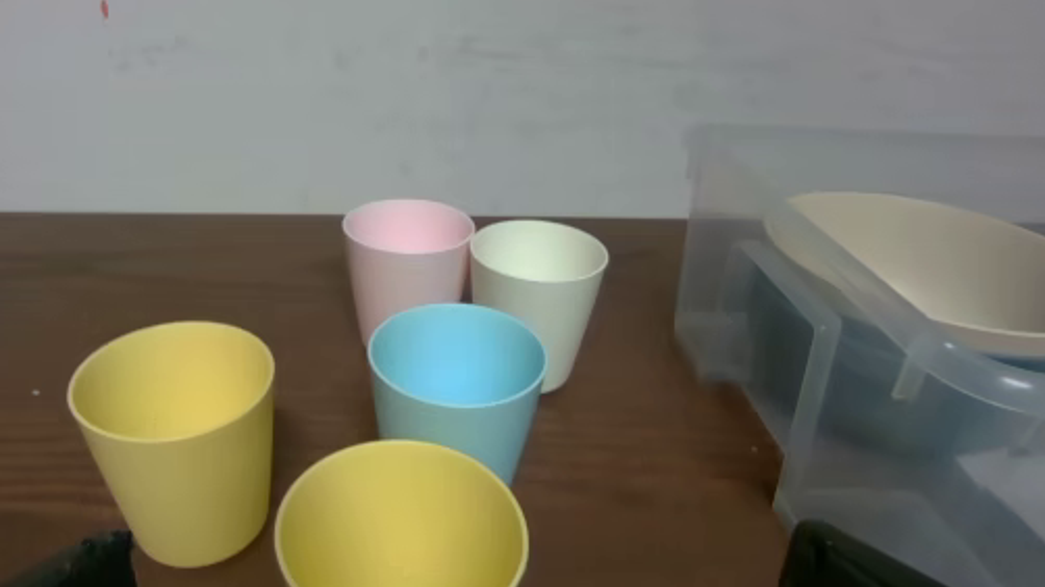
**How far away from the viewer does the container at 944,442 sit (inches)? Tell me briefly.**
The z-distance from the camera to the container at 944,442 is 9.3 inches.

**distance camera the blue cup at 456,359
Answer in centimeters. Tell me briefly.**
In camera coordinates, the blue cup at 456,359 has a depth of 32.2 centimeters.

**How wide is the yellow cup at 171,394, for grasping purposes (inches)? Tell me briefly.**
The yellow cup at 171,394 is approximately 2.5 inches in width.

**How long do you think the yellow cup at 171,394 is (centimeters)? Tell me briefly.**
The true length of the yellow cup at 171,394, not its pixel size, is 10.0 centimeters.

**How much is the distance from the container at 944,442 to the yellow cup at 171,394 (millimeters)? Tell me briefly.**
The straight-line distance between the container at 944,442 and the yellow cup at 171,394 is 301 millimeters.

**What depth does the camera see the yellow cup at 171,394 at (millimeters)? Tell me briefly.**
The depth of the yellow cup at 171,394 is 293 millimeters.

